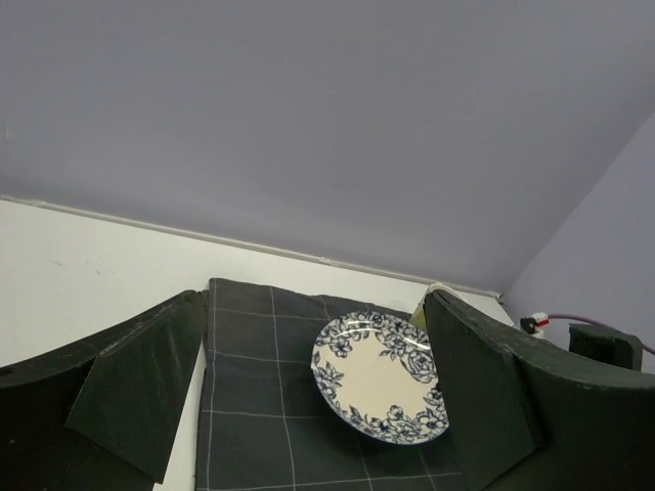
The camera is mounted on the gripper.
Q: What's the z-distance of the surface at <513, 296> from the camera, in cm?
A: 108.3 cm
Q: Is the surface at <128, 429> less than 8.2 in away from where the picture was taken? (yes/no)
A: Yes
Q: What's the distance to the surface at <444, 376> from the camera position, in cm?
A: 12.8 cm
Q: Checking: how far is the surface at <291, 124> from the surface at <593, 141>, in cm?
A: 66.4 cm
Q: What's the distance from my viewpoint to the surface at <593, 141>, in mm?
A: 867 mm
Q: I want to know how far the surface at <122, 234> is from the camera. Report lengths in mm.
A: 681 mm
